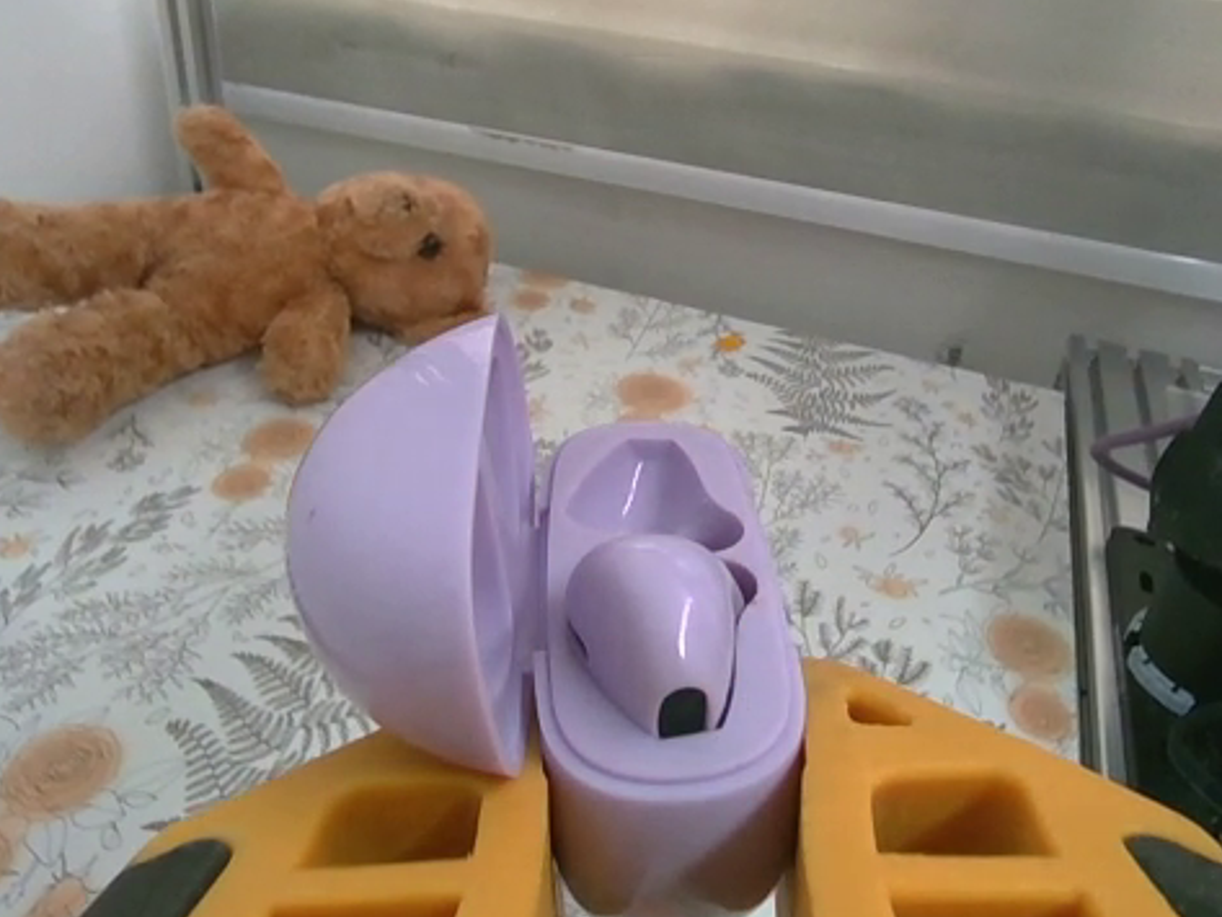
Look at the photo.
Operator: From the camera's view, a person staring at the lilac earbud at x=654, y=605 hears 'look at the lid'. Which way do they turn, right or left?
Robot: left
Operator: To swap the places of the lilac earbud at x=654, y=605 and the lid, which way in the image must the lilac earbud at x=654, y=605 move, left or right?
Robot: left
